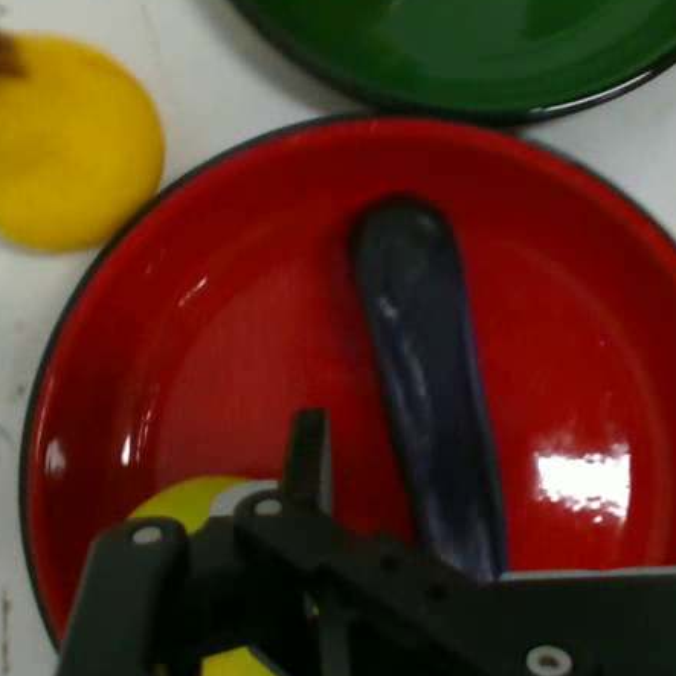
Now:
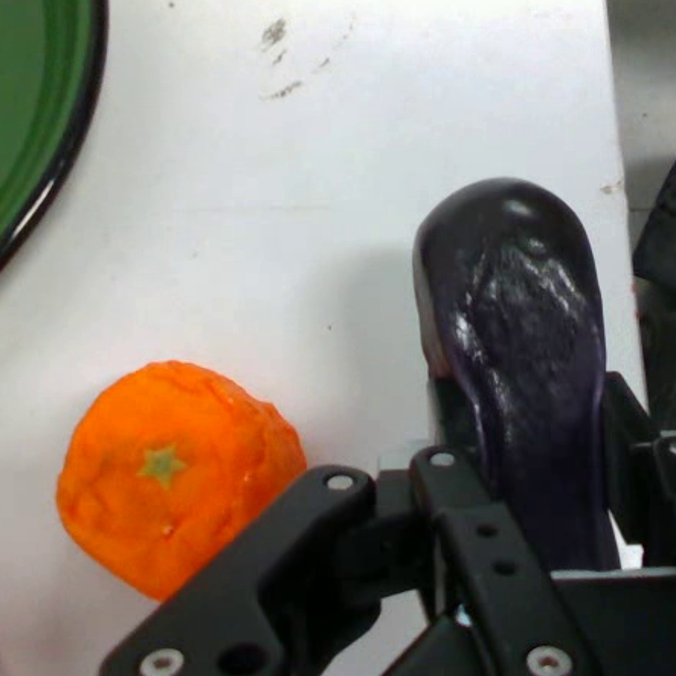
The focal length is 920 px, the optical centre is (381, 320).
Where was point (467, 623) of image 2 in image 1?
on the gripper
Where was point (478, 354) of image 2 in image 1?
out of view
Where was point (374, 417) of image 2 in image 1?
out of view
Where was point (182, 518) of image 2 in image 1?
out of view
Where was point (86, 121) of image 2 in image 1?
out of view
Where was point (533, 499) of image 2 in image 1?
out of view
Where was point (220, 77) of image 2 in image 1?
out of view
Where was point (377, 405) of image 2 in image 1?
out of view
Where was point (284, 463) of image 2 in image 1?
out of view
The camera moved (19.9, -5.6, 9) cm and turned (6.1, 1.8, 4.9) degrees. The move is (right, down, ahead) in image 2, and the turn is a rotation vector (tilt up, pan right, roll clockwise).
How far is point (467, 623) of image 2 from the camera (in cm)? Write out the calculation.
Same point in image 1: it moves with the camera, so can't triangulate
Depth ≈ 11.2 cm
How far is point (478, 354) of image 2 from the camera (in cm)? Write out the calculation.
Same point in image 1: out of view, so can't triangulate
Depth ≈ 18.2 cm
